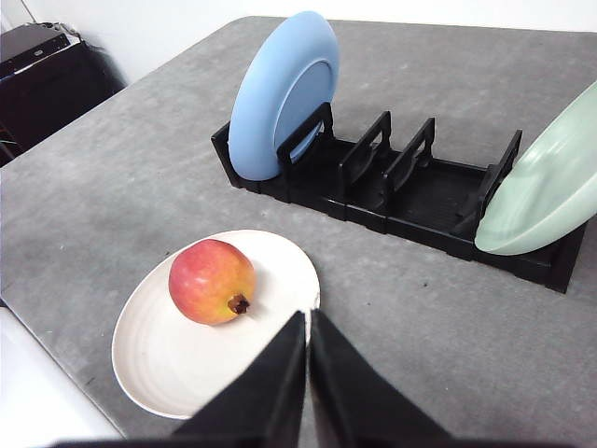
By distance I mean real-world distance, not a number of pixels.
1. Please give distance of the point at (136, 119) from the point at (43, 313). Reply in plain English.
Looks like 41.8cm.
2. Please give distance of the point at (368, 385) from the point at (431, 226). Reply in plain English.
Looks like 37.4cm.
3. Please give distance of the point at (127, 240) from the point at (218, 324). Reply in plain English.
Looks like 20.6cm.
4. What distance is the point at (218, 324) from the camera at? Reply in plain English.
Maybe 41.1cm.
